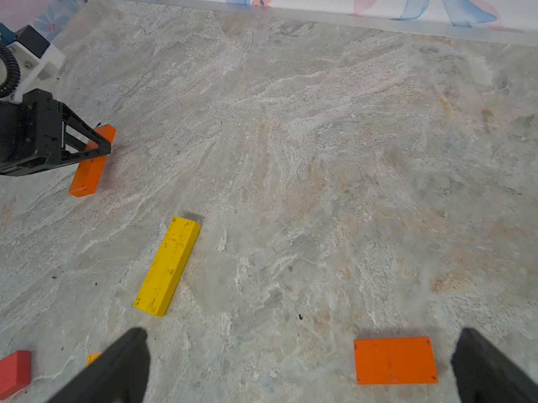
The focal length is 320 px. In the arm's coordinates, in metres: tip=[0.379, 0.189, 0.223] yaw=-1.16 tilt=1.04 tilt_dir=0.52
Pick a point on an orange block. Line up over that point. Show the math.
Orange block: at (394, 360)
Spot straight below the gripper: (354, 369)
Error right in the image: about 0.032 m
Error up in the image: about 0.004 m
Image right, in the arm's axes = (cos(yaw), sin(yaw)) = (cos(-1.16), sin(-1.16)) = (0.399, -0.917)
Image up, in the arm's axes = (-sin(yaw), cos(yaw)) = (0.917, 0.399)
Move = error right * image right + error up * image up = 0.032 * (0.399, -0.917) + 0.004 * (0.917, 0.399) = (0.016, -0.028) m
New position = tip + move = (0.379, 0.189) + (0.016, -0.028) = (0.395, 0.161) m
Distance to move = sqrt(0.016^2 + (-0.028)^2) = 0.032 m
Lined up already (within 0.02 m)? 0.032 >= 0.02, so no
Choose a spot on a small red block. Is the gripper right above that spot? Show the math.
Small red block: at (12, 371)
Spot straight below the gripper: (354, 369)
Error right in the image: about -0.327 m
Error up in the image: about -0.003 m
Image right, in the arm's axes = (cos(yaw), sin(yaw)) = (cos(-1.16), sin(-1.16)) = (0.399, -0.917)
Image up, in the arm's axes = (-sin(yaw), cos(yaw)) = (0.917, 0.399)
Move = error right * image right + error up * image up = -0.327 * (0.399, -0.917) + (-0.003) * (0.917, 0.399) = (-0.133, 0.299) m
New position = tip + move = (0.379, 0.189) + (-0.133, 0.299) = (0.246, 0.488) m
Distance to move = sqrt((-0.133)^2 + 0.299^2) = 0.327 m
Lined up (within 0.02 m)? 0.327 >= 0.02, so no
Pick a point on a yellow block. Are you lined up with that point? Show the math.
Yellow block: at (172, 254)
Spot straight below the gripper: (354, 369)
Error right in the image: about -0.178 m
Error up in the image: about 0.094 m
Image right, in the arm's axes = (cos(yaw), sin(yaw)) = (cos(-1.16), sin(-1.16)) = (0.399, -0.917)
Image up, in the arm's axes = (-sin(yaw), cos(yaw)) = (0.917, 0.399)
Move = error right * image right + error up * image up = -0.178 * (0.399, -0.917) + 0.094 * (0.917, 0.399) = (0.015, 0.201) m
New position = tip + move = (0.379, 0.189) + (0.015, 0.201) = (0.394, 0.390) m
Distance to move = sqrt(0.015^2 + 0.201^2) = 0.202 m
Lined up (within 0.02 m)? 0.202 >= 0.02, so no
